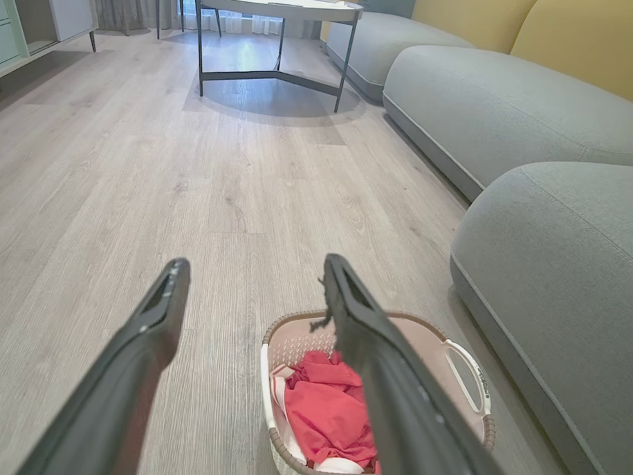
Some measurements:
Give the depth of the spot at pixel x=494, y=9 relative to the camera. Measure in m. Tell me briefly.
It's roughly 1.86 metres from the lens.
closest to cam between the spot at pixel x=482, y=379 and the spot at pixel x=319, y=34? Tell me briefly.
The spot at pixel x=482, y=379, by the look of it.
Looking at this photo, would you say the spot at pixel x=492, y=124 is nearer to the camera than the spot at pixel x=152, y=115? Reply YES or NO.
YES
